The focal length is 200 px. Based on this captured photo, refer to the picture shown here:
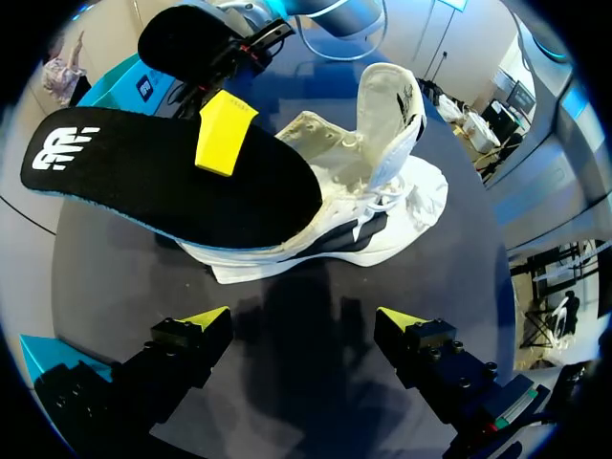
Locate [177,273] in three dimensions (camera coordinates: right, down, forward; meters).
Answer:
(-0.148, 0.045, 0.199)

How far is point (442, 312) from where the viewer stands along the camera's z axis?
0.194 metres

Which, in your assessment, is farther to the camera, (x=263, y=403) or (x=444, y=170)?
(x=444, y=170)

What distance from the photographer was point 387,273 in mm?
210

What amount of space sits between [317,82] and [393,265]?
37.0cm

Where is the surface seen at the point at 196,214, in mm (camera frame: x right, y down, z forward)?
(-53, -10, 89)

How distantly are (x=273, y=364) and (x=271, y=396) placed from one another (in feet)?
0.132

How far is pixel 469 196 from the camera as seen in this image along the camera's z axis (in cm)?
25.3

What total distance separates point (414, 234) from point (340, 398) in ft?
0.625

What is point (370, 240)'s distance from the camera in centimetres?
17.5

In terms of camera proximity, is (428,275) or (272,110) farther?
(272,110)

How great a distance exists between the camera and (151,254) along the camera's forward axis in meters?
0.203

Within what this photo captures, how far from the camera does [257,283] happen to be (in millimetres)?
201

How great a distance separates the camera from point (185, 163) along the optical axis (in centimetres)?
8.3

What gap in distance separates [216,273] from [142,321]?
0.135m

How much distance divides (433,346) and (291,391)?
17.4cm

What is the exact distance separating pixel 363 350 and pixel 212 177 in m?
0.207

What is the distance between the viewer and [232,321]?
0.186m

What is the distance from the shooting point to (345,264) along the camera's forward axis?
21.1 centimetres

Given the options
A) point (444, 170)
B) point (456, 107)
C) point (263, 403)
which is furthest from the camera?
point (456, 107)

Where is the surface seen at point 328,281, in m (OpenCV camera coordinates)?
(0.025, 0.049, 0.205)

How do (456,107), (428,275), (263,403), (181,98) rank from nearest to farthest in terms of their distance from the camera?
(181,98) → (263,403) → (428,275) → (456,107)

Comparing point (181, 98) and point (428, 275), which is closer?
point (181, 98)
